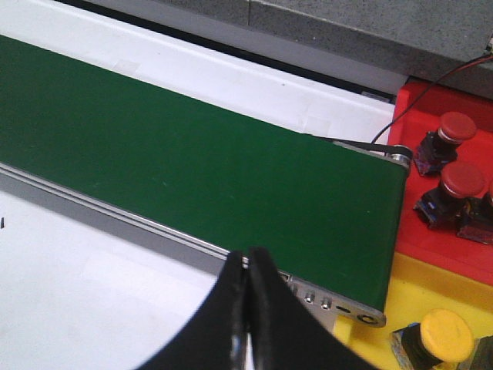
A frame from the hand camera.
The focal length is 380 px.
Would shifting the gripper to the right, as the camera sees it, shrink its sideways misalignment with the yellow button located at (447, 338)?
Yes.
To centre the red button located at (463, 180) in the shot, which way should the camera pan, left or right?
Right.
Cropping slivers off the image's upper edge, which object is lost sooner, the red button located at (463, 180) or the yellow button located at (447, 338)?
The red button.
